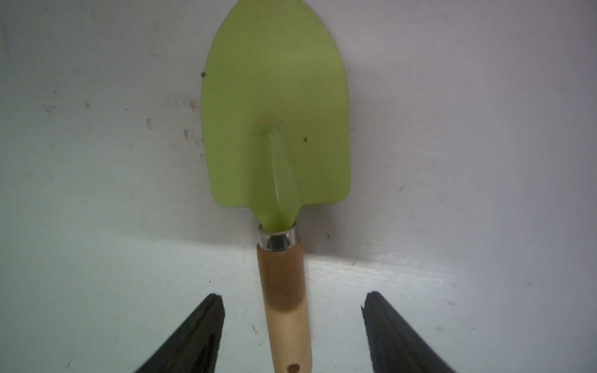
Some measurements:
How much distance separates the camera from the surface at (67, 329)? Tell me briefly.
Approximately 150 mm.
Which sits closer to the camera, the surface at (120, 327) or the surface at (533, 262), in this frame? Tell me briefly.
The surface at (533, 262) is closest.
Distance of the surface at (306, 79) from the lens? Tell me briefly.
Looks like 94 mm.
